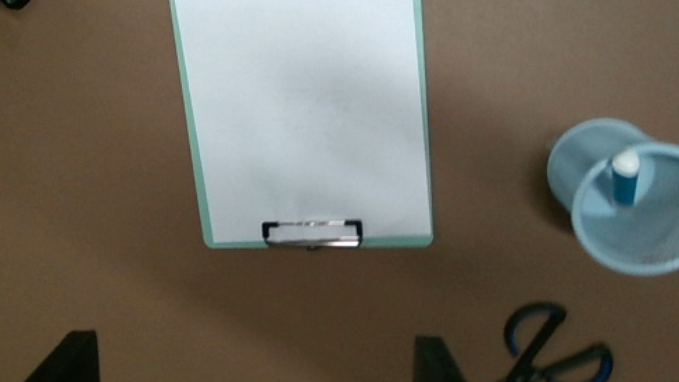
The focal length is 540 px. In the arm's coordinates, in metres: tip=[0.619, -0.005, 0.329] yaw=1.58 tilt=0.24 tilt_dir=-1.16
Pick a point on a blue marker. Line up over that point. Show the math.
Blue marker: at (625, 182)
Spot straight below the gripper: (363, 142)
Error right in the image: about 0.183 m
Error up in the image: about -0.005 m
Image right, in the arm's axes = (cos(yaw), sin(yaw)) = (cos(1.58), sin(1.58)) = (-0.009, 1.000)
Image up, in the arm's axes = (-sin(yaw), cos(yaw)) = (-1.000, -0.009)
Move = error right * image right + error up * image up = 0.183 * (-0.009, 1.000) + (-0.005) * (-1.000, -0.009) = (0.003, 0.183) m
New position = tip + move = (0.619, -0.005) + (0.003, 0.183) = (0.622, 0.178) m
Distance to move = sqrt(0.003^2 + 0.183^2) = 0.183 m
Lined up before the move (within 0.02 m)? 0.183 >= 0.02, so no
